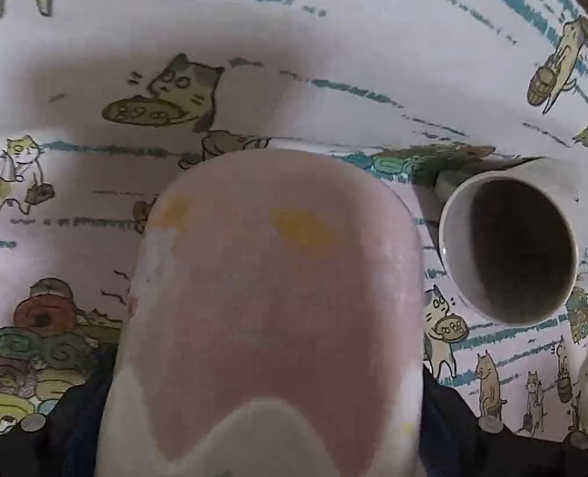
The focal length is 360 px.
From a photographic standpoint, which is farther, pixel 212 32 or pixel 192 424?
pixel 212 32

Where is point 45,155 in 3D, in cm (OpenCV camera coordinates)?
(-10.8, -3.8, 12.8)

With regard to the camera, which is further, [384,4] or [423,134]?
[423,134]

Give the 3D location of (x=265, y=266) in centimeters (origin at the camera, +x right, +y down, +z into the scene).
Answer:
(-0.6, 0.6, 8.0)

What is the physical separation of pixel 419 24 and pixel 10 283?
6.86 inches

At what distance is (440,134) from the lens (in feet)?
0.507

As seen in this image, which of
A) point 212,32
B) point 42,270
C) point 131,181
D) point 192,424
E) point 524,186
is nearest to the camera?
point 192,424

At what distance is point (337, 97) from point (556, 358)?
25.3cm

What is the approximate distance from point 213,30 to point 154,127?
4.9 centimetres

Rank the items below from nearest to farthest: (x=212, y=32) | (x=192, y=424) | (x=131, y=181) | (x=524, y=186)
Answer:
1. (x=192, y=424)
2. (x=212, y=32)
3. (x=131, y=181)
4. (x=524, y=186)

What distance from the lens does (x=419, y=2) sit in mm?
87

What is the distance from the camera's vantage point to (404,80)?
11.6 cm

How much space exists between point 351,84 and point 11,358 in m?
0.159

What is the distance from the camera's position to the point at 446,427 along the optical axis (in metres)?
0.077

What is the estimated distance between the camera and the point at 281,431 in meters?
0.066

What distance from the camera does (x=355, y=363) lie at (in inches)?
2.92

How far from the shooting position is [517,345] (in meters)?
0.199

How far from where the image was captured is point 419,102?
128mm

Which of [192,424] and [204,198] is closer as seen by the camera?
[192,424]

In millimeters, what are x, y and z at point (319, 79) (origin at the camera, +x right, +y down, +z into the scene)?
(9, -53, 111)

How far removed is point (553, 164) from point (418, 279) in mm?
154

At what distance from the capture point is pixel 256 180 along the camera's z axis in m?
0.088

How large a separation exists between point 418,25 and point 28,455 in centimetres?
15.8
